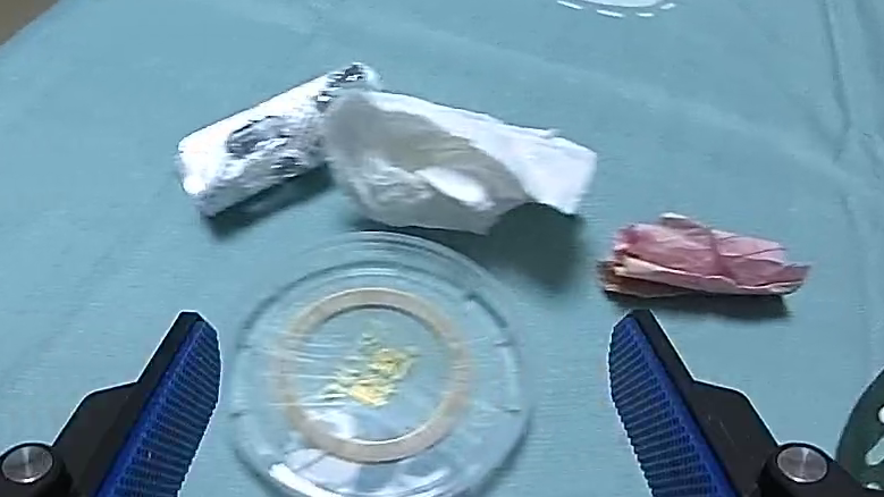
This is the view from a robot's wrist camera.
If you rotated the image a half turn, which side of the white tissue located at <418, 162> would the small scrunched pinkish-red wrapper located at <676, 254> be on, left or right?
Answer: Left
If a robot mixed up left and right and fetched what it thought was the left one of the small scrunched pinkish-red wrapper located at <676, 254> and the white tissue located at <418, 162> in this image, which would it bring, the white tissue located at <418, 162> or the small scrunched pinkish-red wrapper located at <676, 254>?
Answer: The small scrunched pinkish-red wrapper
From which side should air be blown at the silvery foil wrapper located at <260, 148> to move it away from the photo's middle, right or left?
Answer: Right
